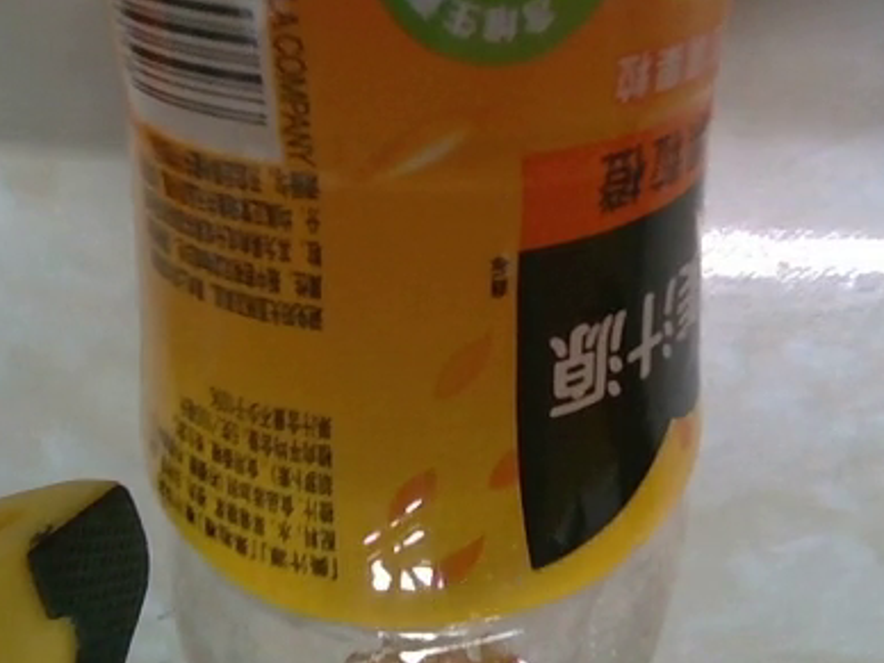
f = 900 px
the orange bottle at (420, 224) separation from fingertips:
45mm
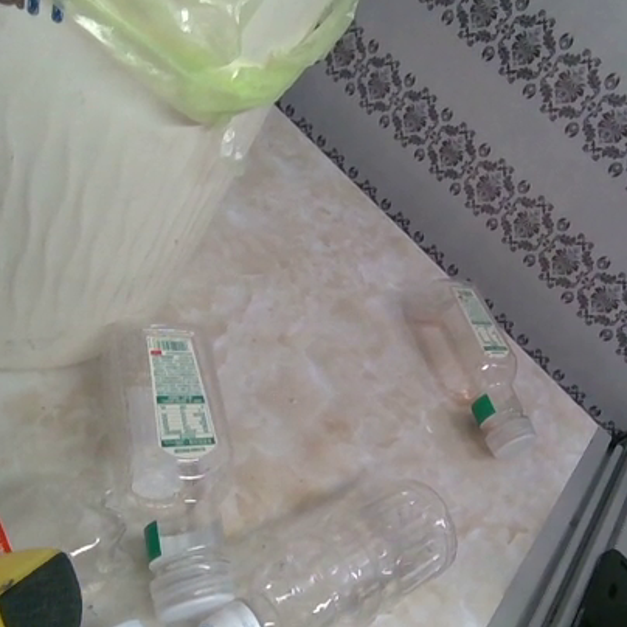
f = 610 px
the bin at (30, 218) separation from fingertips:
250mm
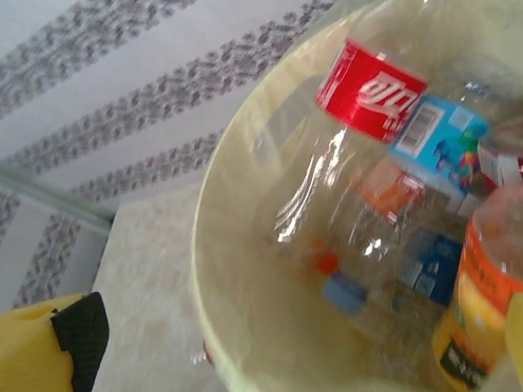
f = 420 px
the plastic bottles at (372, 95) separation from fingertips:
176mm
